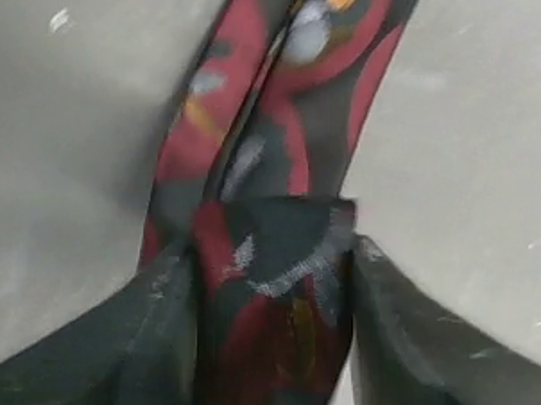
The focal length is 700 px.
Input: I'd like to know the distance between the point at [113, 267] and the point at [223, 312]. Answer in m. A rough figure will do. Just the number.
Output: 0.10
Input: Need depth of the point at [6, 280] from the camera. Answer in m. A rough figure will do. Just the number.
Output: 0.21
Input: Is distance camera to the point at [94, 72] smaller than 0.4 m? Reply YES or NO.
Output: YES.
